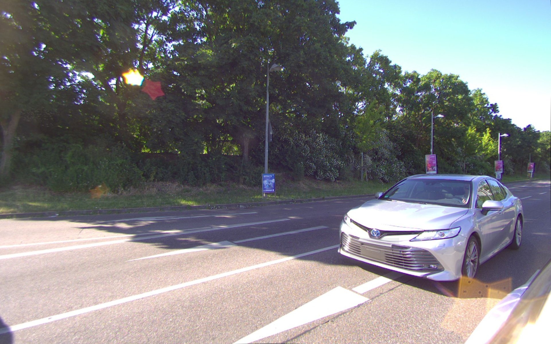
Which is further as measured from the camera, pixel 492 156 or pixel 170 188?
pixel 492 156

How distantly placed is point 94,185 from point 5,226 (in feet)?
15.1

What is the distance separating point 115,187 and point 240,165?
6410mm

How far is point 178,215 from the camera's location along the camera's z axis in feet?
30.1

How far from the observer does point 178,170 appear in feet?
47.9

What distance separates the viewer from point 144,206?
10.3 metres

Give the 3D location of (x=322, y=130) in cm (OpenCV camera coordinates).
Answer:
(466, -339, 2606)

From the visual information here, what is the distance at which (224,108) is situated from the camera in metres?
14.4

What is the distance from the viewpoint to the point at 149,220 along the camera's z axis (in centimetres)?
826

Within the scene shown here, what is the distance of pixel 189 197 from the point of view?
480 inches

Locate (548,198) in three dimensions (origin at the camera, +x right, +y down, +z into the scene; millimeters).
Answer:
(15356, 1582, 15811)

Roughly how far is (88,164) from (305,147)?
1342 centimetres

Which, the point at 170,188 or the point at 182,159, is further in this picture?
the point at 182,159

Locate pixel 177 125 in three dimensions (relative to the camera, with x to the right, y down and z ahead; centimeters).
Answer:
(-419, -186, 1265)

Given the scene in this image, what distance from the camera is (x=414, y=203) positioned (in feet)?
14.8

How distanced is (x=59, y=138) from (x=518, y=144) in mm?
59962

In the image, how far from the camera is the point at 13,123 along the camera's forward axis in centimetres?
1303

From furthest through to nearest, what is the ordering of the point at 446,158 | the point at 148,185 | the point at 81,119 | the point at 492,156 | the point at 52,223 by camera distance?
the point at 492,156 → the point at 446,158 → the point at 81,119 → the point at 148,185 → the point at 52,223

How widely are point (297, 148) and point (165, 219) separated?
42.9 feet

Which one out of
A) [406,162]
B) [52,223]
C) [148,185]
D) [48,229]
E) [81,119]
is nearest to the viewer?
[48,229]

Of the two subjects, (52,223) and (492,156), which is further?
(492,156)

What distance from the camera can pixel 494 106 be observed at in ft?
161

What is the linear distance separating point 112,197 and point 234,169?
7.26m
